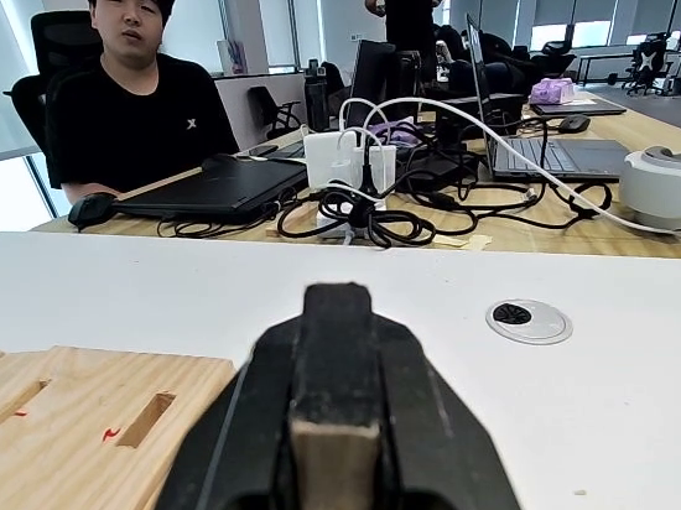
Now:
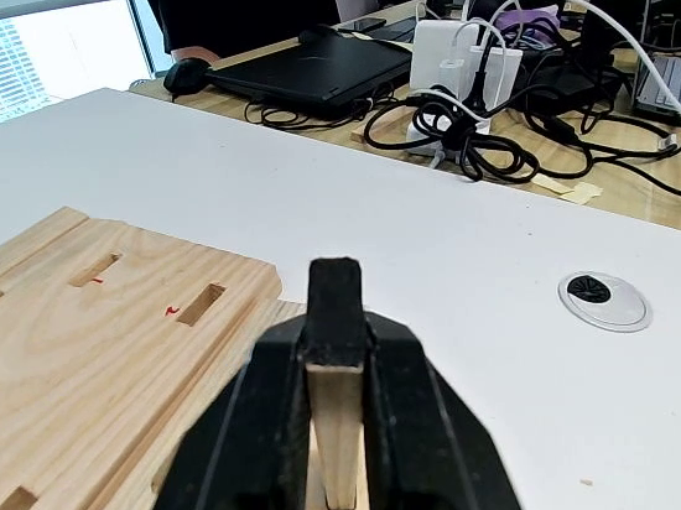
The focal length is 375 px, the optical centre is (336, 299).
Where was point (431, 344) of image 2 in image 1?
hidden
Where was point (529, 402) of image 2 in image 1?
[498, 428]
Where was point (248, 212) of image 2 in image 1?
[173, 314]
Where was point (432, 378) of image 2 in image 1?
on the gripper
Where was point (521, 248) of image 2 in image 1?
[443, 293]
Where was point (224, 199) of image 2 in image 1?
[145, 308]
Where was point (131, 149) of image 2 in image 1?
[36, 280]
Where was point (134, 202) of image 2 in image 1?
[41, 330]
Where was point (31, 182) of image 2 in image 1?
out of view
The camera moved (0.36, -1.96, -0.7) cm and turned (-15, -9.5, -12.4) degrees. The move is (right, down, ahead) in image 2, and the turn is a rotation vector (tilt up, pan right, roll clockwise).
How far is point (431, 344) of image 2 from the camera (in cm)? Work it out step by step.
In image 1: hidden, so can't triangulate
Depth ≈ 23.8 cm
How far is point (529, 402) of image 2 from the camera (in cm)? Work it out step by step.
In image 1: (498, 428)
Lens distortion: small
With the camera's turn undone = (498, 428) rotated by (15, 9.5, 12.4) degrees = (541, 370)
Parallax in y = 370 − 402 = -32 px
Pixels from centre = 370 − 299 = 71 px
Depth = (focal length × move down − pixels from centre × move ahead) ÷ parallax = (375 × (-1.96) − 71 × (-0.7)) ÷ (-32) = (-735 − (-49.7)) ÷ (-32) = -685.3 ÷ (-32) = 21.4 cm
